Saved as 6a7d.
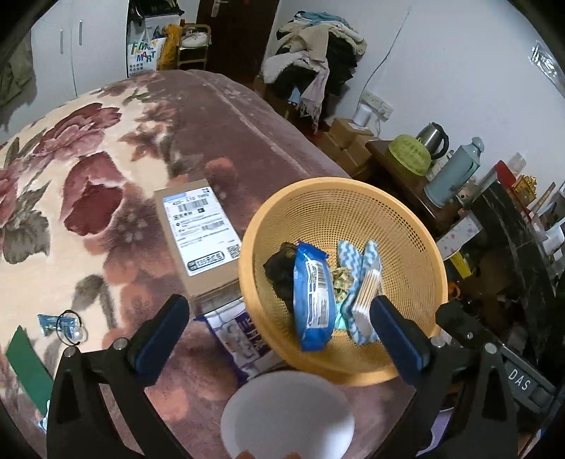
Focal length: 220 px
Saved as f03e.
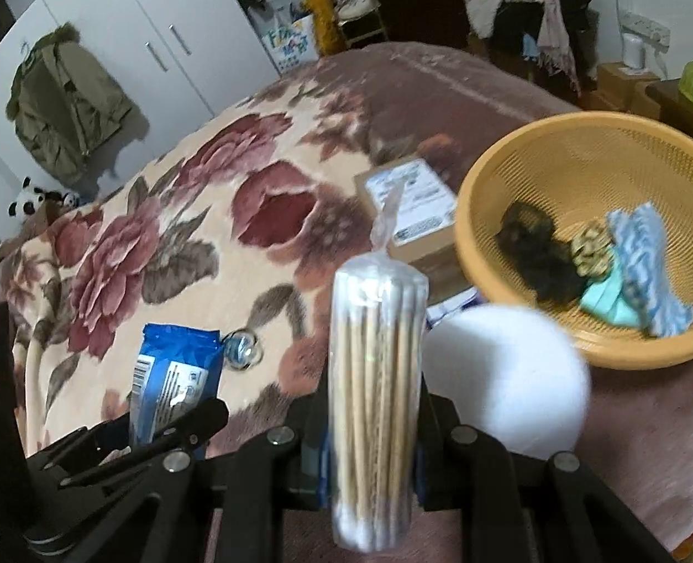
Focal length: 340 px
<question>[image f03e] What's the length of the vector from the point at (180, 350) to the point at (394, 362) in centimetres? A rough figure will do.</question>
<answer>Approximately 15 centimetres</answer>
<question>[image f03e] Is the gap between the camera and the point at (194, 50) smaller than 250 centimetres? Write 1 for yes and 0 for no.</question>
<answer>1</answer>
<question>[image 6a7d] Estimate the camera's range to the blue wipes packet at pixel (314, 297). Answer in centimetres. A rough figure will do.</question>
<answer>Approximately 22 centimetres</answer>
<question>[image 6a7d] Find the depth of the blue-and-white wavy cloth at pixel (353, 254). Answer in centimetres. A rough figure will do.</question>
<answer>Approximately 34 centimetres</answer>
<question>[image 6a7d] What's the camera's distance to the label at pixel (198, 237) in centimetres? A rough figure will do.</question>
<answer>Approximately 25 centimetres</answer>
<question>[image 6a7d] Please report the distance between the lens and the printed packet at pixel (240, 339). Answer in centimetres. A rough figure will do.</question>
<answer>Approximately 24 centimetres</answer>
